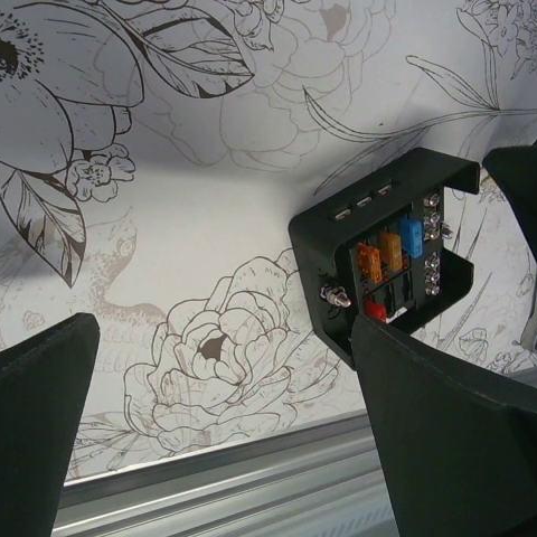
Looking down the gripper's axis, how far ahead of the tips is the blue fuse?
around 0.060 meters
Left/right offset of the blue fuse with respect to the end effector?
right by 0.090 meters
